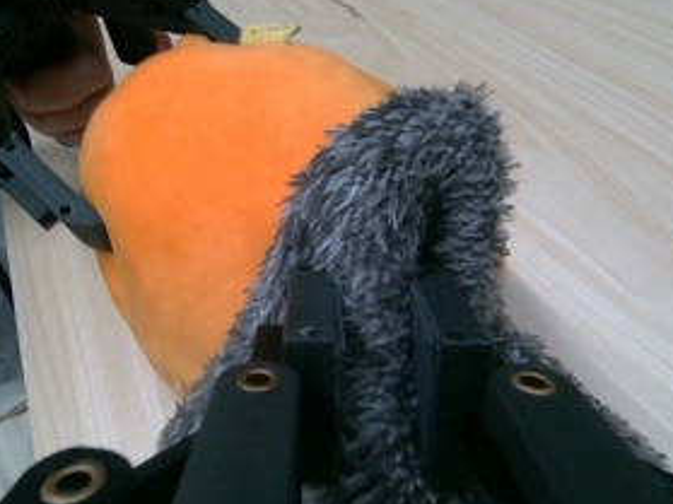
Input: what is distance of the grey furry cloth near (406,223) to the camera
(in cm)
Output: 9.3 centimeters
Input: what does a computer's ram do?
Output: holds data temporarily while it's in use
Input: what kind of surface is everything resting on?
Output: it's all on a light, wood-grain tabletop.
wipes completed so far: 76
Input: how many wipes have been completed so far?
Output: 76 wipes have been completed so far.
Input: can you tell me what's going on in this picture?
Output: a dark gripper is holding a fuzzy grey cloth against a soft orange plush toy on a table, with another gripper and part of a hand at the upper left.
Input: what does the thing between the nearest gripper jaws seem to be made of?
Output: fuzzy, fur-like fabric
